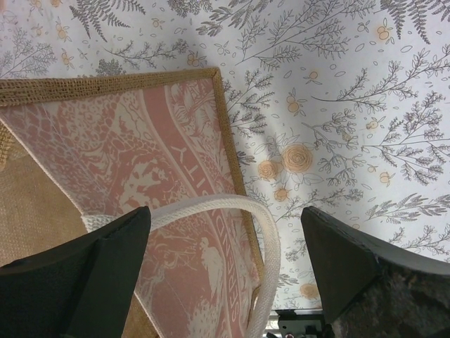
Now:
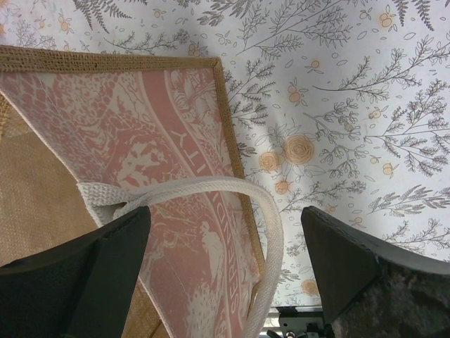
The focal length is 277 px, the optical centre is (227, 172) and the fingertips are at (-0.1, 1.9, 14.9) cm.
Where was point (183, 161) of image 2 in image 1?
[183, 177]
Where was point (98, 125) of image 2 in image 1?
[101, 149]
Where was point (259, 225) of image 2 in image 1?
[258, 231]
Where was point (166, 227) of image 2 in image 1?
[167, 248]
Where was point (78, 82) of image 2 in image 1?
[81, 106]
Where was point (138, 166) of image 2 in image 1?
[139, 187]
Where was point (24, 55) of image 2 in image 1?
[30, 88]
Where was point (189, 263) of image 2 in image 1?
[189, 281]
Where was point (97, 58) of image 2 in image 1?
[100, 82]
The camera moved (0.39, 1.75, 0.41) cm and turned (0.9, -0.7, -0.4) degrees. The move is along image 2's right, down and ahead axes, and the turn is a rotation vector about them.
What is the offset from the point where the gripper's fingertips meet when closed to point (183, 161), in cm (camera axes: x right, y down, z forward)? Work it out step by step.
In image 1: (183, 177)
Lens distortion: small
With the camera's turn undone = (183, 177) rotated by (-0.9, 0.7, 0.4) degrees = (186, 181)
Parallax in y = 181 - 161 = 20 px
Pixels from centre = 181 - 172 = 9 px
Depth = (focal length · move down - pixels from centre · move ahead) / parallax = (277 · 1.75 - 9 · 0.41) / 20 = (484.75 - 3.69) / 20 = 481.06 / 20 = 24.1 cm
Right of the camera = (x - centre x) · depth / focal length = (183 - 227) · 24.1 / 277 = -3.8 cm
Down from the camera = (y - centre y) · depth / focal length = (161 - 172) · 24.1 / 277 = -1.0 cm
From the fingertips = (right, down, depth) - fingertips = (-3.8, -1.0, 24.1) - (-0.1, 1.9, 14.9) = (-3.7, -2.9, 9.2) cm
Between the fingers? no
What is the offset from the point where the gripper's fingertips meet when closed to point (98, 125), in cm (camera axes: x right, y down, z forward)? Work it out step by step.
In image 1: (101, 149)
Lens distortion: small
With the camera's turn undone = (101, 149) rotated by (-0.9, 0.7, 0.4) degrees = (105, 153)
Parallax in y = 153 - 125 = 28 px
Pixels from centre = 153 - 172 = -19 px
Depth = (focal length · move down - pixels from centre · move ahead) / parallax = (277 · 1.75 - (-19) · 0.41) / 28 = (484.75 - (-7.79)) / 28 = 492.54 / 28 = 17.6 cm
Right of the camera = (x - centre x) · depth / focal length = (98 - 227) · 17.6 / 277 = -8.2 cm
Down from the camera = (y - centre y) · depth / focal length = (125 - 172) · 17.6 / 277 = -3.0 cm
From the fingertips = (right, down, depth) - fingertips = (-8.2, -3.0, 17.6) - (-0.1, 1.9, 14.9) = (-8.1, -4.9, 2.7) cm
Between the fingers? no
